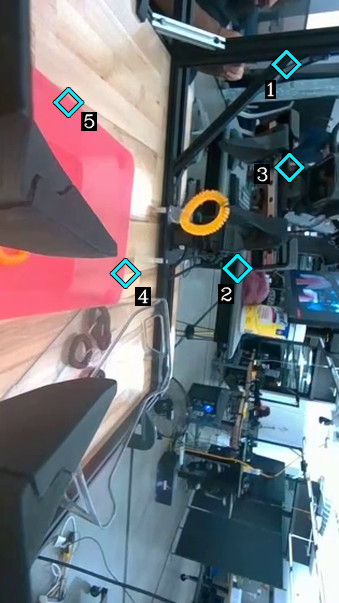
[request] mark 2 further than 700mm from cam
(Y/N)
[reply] Y
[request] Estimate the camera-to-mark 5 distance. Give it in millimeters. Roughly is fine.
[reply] 290
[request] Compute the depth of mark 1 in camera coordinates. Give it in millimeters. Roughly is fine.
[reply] 627
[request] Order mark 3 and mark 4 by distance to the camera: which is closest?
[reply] mark 3
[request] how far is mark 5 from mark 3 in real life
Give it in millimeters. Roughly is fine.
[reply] 256
